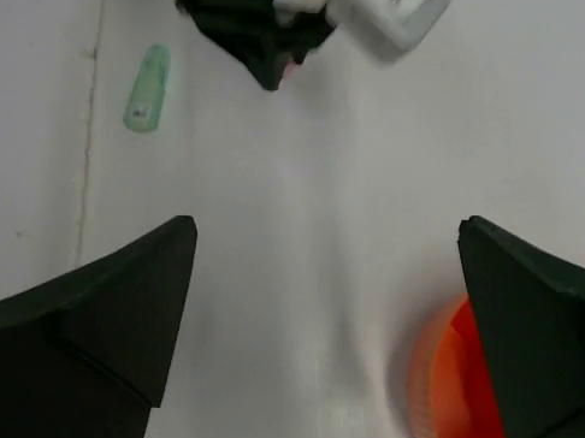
Question: to reach the green marker at <147, 98> do the jaws go right?
Answer: no

Question: How far in the gripper's pointing direction does the green marker at <147, 98> lie beyond the fingertips? Report lengths in centimetres. A rough figure will do.
Answer: 23 centimetres

